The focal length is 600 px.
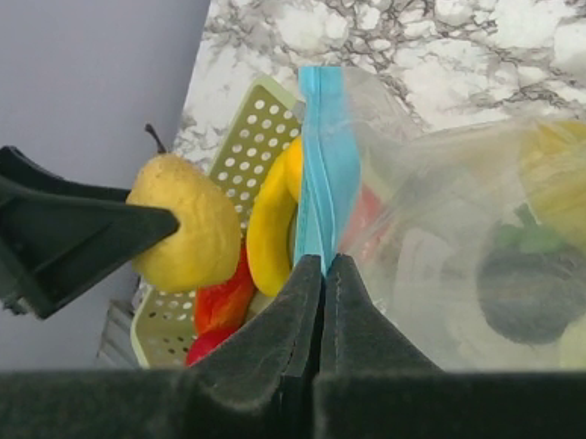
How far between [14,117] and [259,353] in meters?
0.697

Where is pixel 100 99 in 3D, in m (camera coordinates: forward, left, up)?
(0.748, 0.234, 0.148)

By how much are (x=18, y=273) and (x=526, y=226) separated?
265 mm

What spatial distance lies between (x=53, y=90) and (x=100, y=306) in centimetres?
29.0

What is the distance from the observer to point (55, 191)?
402mm

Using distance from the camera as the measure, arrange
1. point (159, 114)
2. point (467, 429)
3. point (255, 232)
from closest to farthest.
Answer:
1. point (467, 429)
2. point (255, 232)
3. point (159, 114)

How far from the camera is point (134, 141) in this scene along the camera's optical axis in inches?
30.96

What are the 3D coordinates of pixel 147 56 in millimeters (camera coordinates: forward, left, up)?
(768, 183, 208)

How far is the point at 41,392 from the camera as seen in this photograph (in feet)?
0.122

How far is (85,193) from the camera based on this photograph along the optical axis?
40.8 cm

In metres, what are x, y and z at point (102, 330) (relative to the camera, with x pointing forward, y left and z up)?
(0.837, 0.255, -0.149)

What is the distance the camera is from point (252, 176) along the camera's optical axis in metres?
0.554

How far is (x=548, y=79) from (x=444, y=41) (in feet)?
0.329

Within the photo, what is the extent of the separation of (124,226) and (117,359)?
1.663 feet

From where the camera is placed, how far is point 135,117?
0.780 m

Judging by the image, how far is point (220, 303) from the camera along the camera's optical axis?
0.561 m

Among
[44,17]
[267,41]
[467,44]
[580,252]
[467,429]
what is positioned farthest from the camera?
[44,17]

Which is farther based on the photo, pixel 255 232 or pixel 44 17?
pixel 44 17

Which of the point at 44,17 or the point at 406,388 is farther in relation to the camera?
the point at 44,17

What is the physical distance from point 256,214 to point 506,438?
51.6 centimetres

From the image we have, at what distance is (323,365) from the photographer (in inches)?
3.43

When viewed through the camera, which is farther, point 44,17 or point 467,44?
point 44,17

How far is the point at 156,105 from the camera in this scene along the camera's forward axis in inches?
31.19
